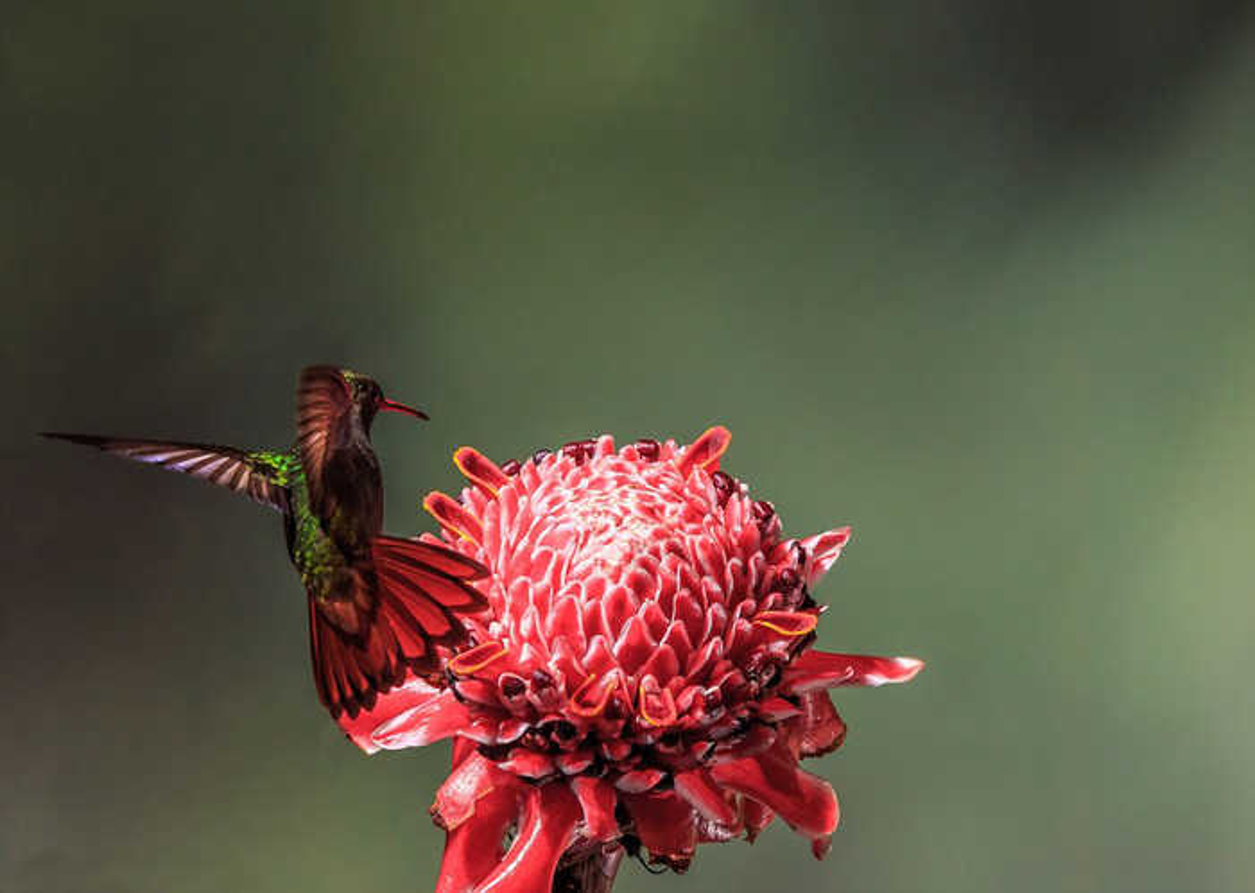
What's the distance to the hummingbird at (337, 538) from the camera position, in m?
0.482 meters
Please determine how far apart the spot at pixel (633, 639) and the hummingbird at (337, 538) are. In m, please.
0.080 meters
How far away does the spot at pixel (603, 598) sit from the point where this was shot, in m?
0.509 meters
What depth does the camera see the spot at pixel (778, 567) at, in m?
0.539 meters
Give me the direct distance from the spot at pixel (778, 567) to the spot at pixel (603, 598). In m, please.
0.056 meters
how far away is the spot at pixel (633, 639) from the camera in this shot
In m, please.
0.506 meters
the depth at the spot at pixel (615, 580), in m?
0.512 meters
